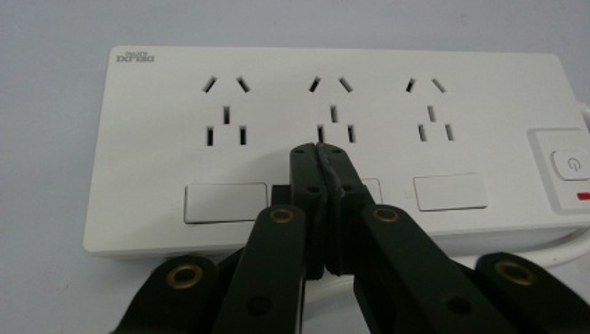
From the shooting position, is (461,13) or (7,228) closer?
(7,228)

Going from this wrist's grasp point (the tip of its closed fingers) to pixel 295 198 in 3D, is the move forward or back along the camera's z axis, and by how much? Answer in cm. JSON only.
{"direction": "back", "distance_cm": 3.3}

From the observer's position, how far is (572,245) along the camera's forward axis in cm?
13.8

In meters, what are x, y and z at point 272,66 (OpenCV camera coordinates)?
(-0.010, -0.044, 0.131)

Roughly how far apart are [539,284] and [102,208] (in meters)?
0.124

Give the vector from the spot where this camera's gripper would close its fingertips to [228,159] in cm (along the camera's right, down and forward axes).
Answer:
(-3.5, -0.5, 0.4)

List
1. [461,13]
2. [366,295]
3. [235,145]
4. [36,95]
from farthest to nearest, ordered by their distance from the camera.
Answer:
[461,13], [36,95], [235,145], [366,295]

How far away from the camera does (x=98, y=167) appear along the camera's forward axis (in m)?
0.110

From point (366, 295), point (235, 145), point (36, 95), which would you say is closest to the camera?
point (366, 295)

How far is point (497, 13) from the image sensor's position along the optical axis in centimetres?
18.6

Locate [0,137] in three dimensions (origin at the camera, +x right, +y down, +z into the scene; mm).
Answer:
(-130, -13, 133)

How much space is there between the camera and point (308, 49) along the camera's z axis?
0.136 metres

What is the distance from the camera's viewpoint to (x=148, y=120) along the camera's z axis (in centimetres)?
11.7

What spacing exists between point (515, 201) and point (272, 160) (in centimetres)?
10.0

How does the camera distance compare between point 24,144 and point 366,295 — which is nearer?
point 366,295

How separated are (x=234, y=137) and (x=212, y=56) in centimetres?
3.9

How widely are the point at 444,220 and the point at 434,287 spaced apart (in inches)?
2.84

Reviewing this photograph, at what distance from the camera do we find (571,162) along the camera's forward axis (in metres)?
0.127

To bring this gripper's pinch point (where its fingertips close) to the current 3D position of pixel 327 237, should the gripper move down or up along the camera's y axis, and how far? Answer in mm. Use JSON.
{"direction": "down", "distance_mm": 17}

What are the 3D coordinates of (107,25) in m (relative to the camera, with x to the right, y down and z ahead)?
(-0.098, -0.074, 0.157)

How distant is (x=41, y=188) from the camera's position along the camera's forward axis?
128 mm

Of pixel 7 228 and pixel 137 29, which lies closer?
pixel 7 228

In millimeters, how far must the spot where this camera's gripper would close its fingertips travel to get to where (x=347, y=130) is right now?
24

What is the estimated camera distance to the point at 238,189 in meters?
0.112

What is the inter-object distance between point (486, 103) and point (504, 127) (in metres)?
0.013

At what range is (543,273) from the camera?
59 mm
